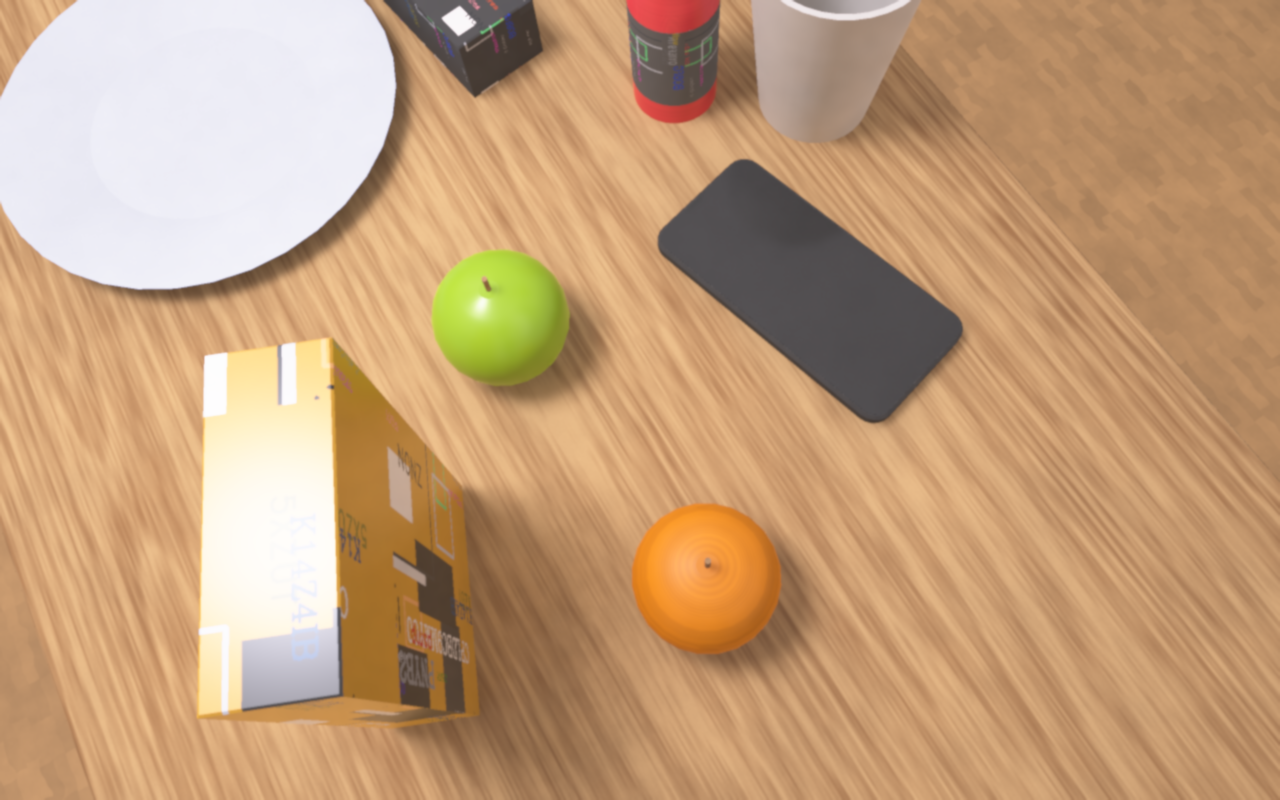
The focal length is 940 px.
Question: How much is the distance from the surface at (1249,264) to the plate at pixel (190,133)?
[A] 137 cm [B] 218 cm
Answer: [A] 137 cm

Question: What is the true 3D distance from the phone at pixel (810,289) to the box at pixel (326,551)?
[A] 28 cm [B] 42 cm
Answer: [A] 28 cm

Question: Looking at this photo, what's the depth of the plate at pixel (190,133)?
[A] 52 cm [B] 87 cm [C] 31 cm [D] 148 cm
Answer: [A] 52 cm

